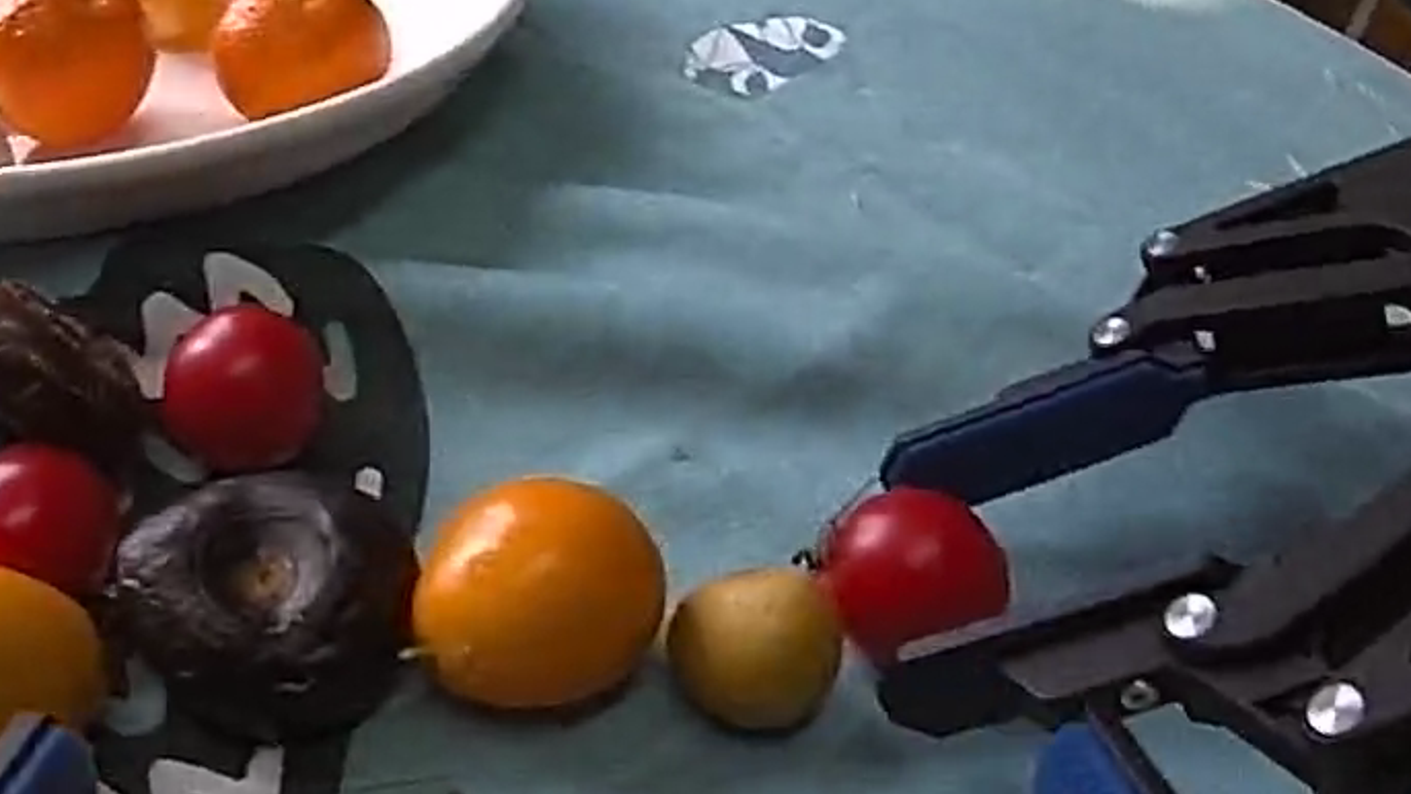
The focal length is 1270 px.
Query: If the picture were mirrored horizontally, on which side of the small yellow fruit @ (749, 640) would the tomato @ (247, 371) show up, right or left?
Result: right
Query: If the tomato @ (247, 371) had been mistakenly moved to exactly where the small yellow fruit @ (749, 640) is, which way would it need to go back in the image, left or right?
Result: left
